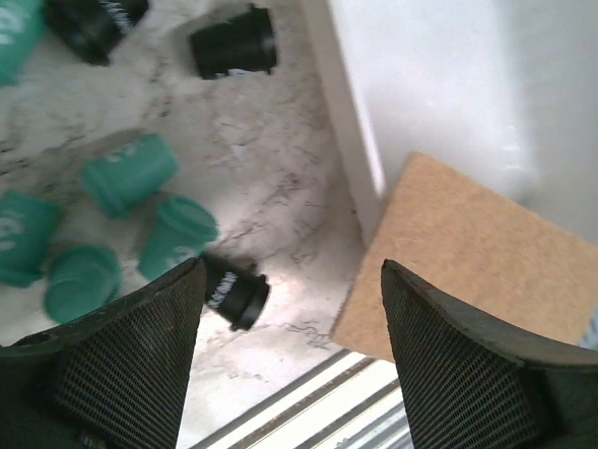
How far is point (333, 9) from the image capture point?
0.561ft

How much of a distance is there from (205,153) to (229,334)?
112mm

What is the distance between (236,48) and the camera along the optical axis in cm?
19.7

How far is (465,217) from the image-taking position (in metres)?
0.191

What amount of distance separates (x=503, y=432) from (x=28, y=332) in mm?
238

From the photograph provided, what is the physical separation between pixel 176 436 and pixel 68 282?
0.099 metres

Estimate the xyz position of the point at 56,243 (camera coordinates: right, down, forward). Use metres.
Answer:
(-0.132, 0.010, 0.213)

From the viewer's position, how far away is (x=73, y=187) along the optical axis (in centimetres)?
21.2

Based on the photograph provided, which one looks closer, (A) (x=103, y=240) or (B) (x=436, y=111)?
(A) (x=103, y=240)

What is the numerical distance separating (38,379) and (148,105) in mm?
188

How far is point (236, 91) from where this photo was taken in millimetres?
228

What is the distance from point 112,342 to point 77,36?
0.159 metres

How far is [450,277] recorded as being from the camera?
0.193 metres

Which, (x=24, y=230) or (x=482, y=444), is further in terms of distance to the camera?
(x=24, y=230)

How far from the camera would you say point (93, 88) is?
0.680 ft

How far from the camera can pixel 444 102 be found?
0.263 metres

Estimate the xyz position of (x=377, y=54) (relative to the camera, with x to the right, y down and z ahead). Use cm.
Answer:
(4.9, -10.6, 24.6)

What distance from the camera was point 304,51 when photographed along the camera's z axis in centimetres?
23.5

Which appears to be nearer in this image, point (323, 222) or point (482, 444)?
point (482, 444)

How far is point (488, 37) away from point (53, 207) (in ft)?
0.936

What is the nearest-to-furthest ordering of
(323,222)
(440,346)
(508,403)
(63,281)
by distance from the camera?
(508,403)
(440,346)
(63,281)
(323,222)

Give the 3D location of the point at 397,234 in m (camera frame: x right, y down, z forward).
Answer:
(0.045, 0.004, 0.183)

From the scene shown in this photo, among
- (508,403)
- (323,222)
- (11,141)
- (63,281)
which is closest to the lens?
(508,403)
